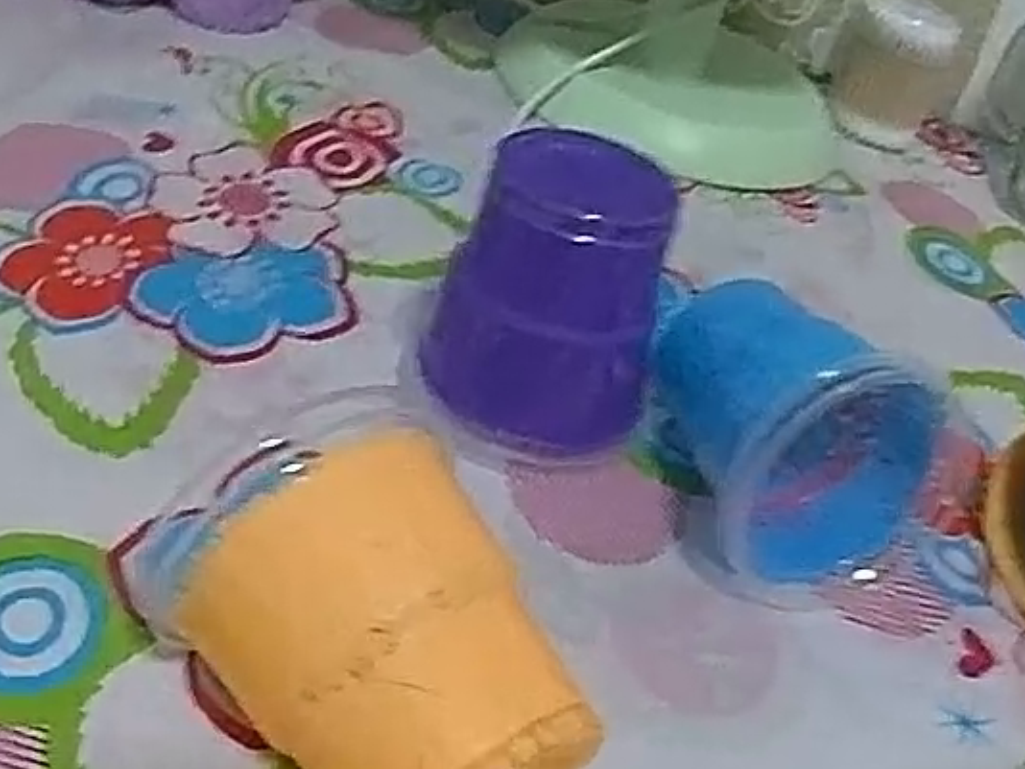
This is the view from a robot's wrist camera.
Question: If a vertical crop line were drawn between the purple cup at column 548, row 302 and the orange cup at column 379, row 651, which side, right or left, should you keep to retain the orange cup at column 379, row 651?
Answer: Left

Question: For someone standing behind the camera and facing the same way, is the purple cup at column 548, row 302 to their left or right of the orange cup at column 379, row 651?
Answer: Right

